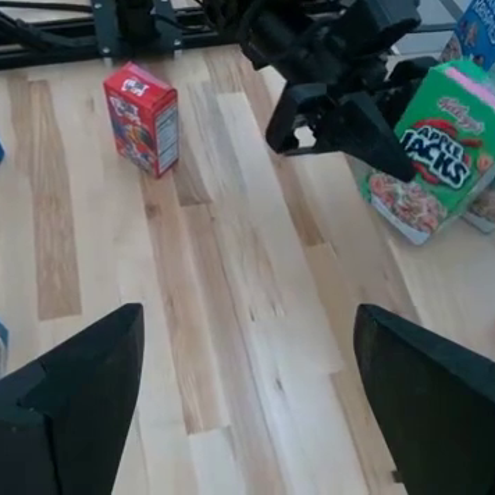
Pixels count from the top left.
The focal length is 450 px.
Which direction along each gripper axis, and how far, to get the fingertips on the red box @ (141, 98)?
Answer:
8.7 centimeters left, then 3.7 centimeters up, then 41.7 centimeters forward
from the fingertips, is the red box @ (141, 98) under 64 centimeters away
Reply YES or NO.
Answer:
YES
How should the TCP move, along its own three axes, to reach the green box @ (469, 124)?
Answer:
16.1 centimeters right, then 2.8 centimeters up, then 21.1 centimeters forward
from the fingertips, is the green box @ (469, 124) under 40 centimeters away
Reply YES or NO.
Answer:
YES
